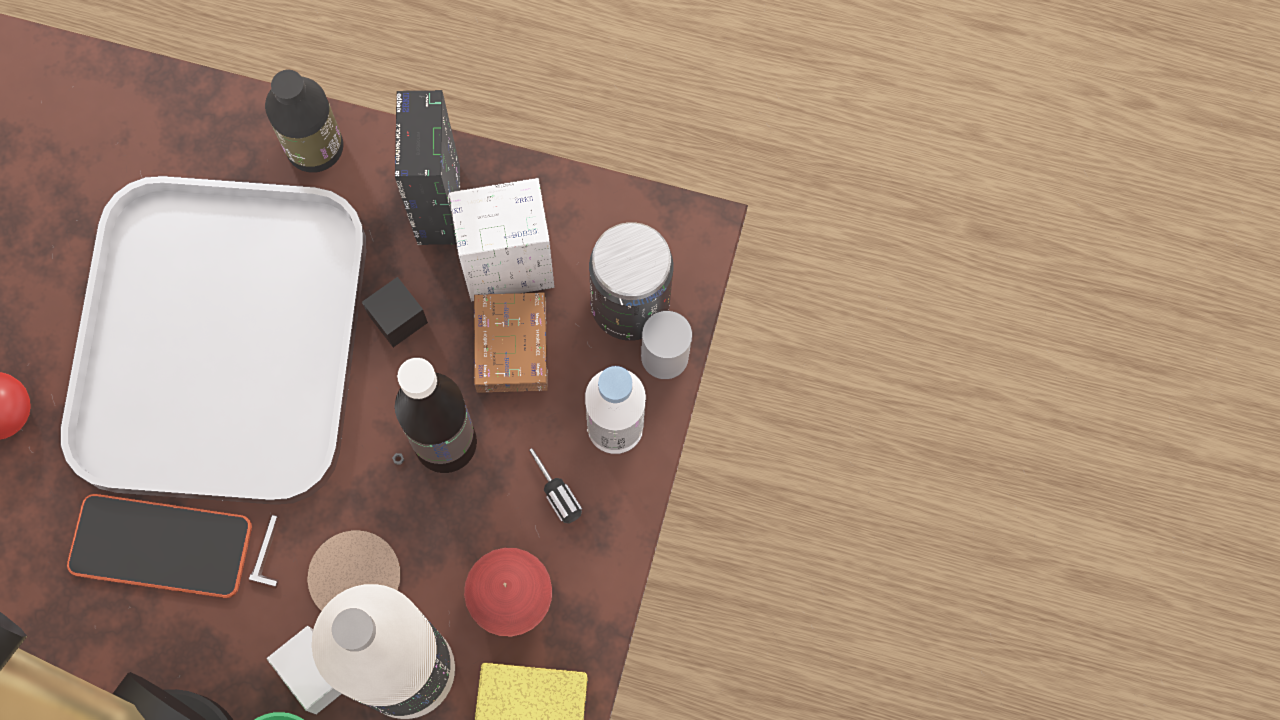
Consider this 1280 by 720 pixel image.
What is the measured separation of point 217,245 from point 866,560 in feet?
3.723

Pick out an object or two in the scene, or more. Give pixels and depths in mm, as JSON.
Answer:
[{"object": "cylinder", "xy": [666, 344], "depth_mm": 1450}, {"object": "bottle", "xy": [434, 417], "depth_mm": 1329}]

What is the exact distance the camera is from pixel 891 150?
247.9cm

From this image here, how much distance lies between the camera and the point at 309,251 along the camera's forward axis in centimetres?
154.3

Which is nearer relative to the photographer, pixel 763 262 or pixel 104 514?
pixel 104 514

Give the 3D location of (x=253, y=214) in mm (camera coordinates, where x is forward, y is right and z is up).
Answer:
(1553, -385, 145)

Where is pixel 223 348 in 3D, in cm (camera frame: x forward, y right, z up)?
(151.3, -40.4, 1.1)

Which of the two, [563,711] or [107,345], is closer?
[563,711]

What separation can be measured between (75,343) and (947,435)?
131.5 centimetres

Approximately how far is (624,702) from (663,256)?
3.293 feet

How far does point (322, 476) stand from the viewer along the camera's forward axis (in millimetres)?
1457

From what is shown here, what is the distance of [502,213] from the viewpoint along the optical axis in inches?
56.00

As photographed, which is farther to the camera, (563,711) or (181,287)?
(181,287)

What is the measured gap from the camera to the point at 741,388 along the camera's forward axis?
93.02 inches

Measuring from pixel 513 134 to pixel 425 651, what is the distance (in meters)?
1.392

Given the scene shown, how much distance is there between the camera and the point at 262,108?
158.9cm

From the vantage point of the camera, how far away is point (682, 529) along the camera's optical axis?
2299mm

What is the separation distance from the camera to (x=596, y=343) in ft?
4.997
